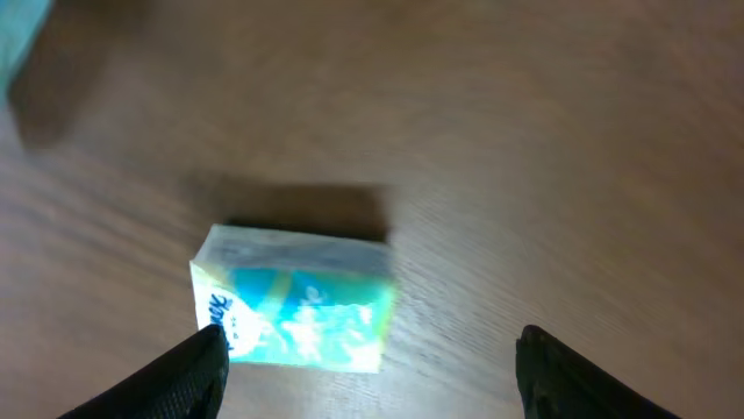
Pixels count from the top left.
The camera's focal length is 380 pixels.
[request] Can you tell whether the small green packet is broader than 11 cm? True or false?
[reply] false
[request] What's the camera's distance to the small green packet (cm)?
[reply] 13.1 cm
